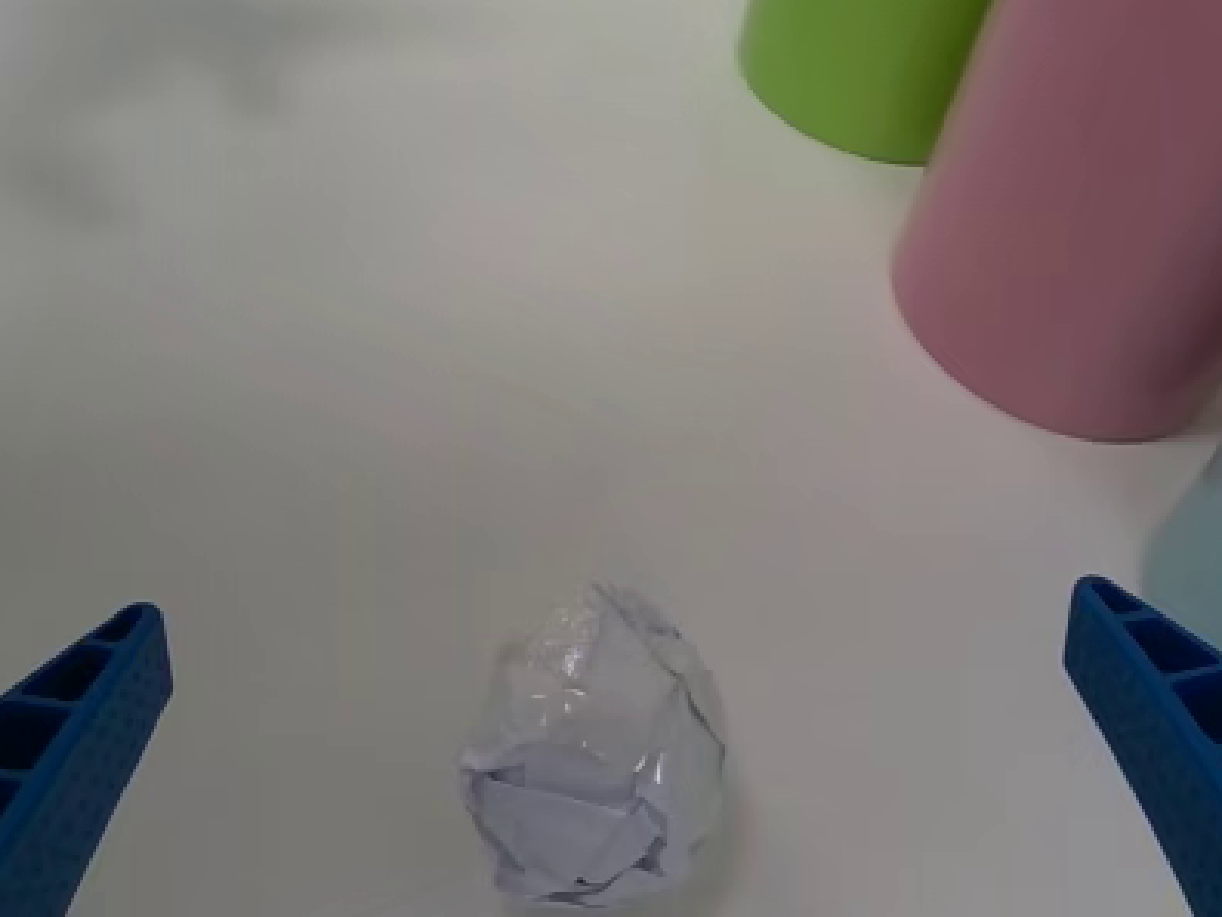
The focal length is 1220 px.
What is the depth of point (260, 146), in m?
0.536
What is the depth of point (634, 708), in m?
0.306
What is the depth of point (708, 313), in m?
0.505
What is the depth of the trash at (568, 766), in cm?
31.9
